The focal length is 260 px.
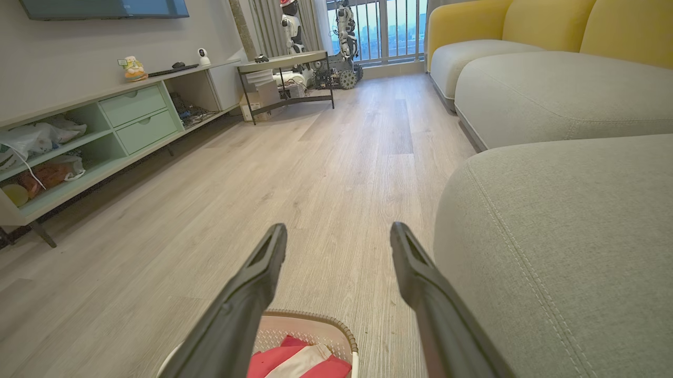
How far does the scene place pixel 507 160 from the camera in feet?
1.429

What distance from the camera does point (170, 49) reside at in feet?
7.029

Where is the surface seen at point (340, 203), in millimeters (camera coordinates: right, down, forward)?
(20, 53, 1053)

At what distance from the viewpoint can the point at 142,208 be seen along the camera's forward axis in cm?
128.7

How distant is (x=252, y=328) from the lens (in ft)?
0.263

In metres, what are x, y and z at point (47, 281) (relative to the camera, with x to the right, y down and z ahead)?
(-1.061, 0.333, 0.926)

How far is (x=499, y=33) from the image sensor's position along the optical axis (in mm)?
2357

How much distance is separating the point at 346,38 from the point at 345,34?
41mm

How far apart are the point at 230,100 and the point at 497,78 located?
2015mm

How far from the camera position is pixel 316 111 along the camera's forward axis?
244.6 centimetres

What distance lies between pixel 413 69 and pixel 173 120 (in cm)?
296.9

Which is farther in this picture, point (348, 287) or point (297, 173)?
point (297, 173)

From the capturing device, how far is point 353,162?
1364 mm

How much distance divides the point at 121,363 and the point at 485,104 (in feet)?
4.627

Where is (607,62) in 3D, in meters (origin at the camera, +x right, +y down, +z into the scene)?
(0.976, -0.466, 0.907)

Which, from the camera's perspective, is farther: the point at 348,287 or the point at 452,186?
the point at 348,287

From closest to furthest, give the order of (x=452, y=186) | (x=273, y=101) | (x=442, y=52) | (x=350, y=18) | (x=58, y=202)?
1. (x=452, y=186)
2. (x=58, y=202)
3. (x=442, y=52)
4. (x=273, y=101)
5. (x=350, y=18)

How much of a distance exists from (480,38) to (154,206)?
2931mm

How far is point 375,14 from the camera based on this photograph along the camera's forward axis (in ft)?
11.542

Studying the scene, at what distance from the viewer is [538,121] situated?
2.215ft

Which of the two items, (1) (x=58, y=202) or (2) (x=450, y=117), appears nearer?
(1) (x=58, y=202)

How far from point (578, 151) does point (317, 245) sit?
0.673 m

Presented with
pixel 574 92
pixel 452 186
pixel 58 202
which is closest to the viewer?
pixel 452 186
